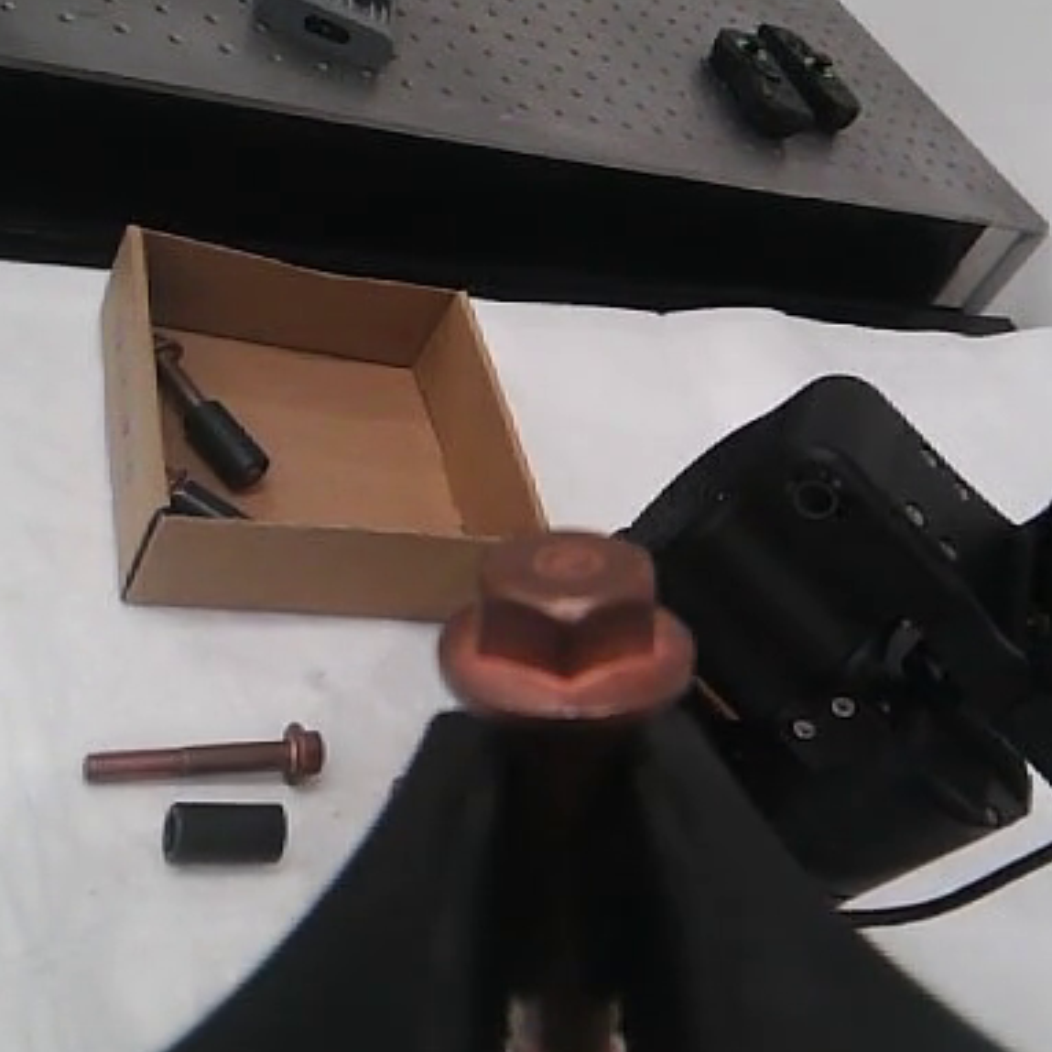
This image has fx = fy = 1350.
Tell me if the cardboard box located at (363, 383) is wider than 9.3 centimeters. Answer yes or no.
yes
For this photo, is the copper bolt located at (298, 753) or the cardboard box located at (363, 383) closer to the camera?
the copper bolt
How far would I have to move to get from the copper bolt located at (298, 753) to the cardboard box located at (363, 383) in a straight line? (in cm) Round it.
21 centimeters
